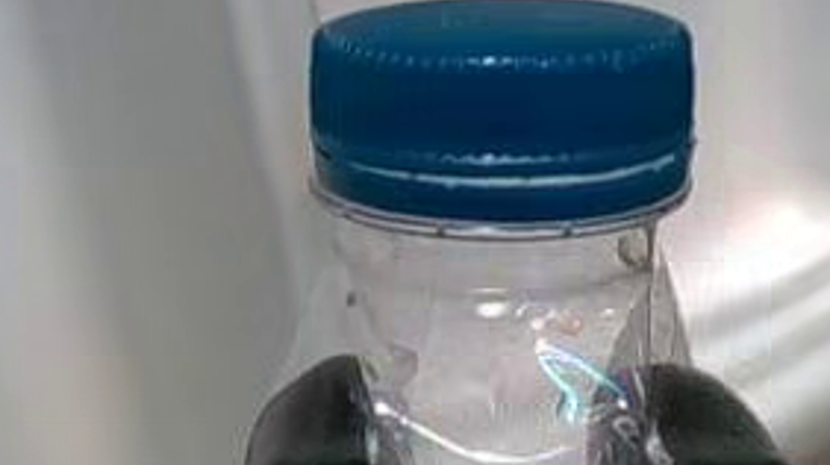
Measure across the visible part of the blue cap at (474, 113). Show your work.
Physical size ≈ 2.8 cm
Edge pixels: (310, 113), (693, 113)
Size in pixels = 693 - 310 = 383 px
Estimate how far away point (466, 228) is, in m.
0.084
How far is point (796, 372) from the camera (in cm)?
22.0
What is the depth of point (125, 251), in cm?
16.4
